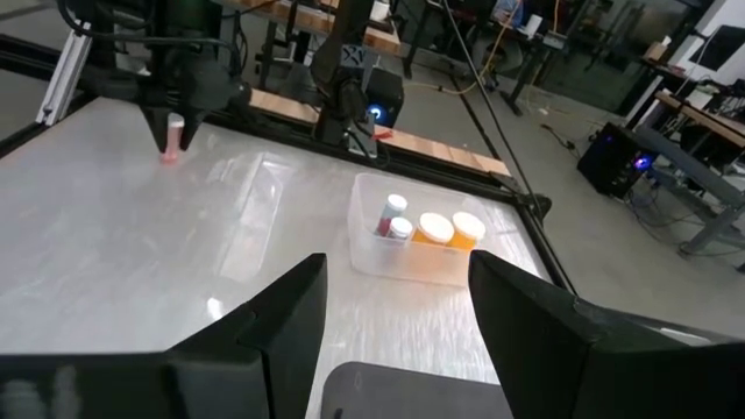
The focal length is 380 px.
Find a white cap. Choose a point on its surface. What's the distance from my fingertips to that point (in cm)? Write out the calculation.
Where the fingertips would meet: at (406, 273), depth ≈ 10.9 cm
White cap: at (435, 226), depth ≈ 44.9 cm
Forward = object depth − fingertip depth = 44.9 − 10.9 = 34.0 cm
Right of the fingertips ≈ 6.8 cm
Down from the fingertips ≈ 0.2 cm
Straight-line distance = √(forward² + right² + down²) = √(34.0² + 6.8² + 0.2²) = 34.7 cm
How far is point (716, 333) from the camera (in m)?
2.02
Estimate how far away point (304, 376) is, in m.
0.08
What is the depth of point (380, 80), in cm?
215.6
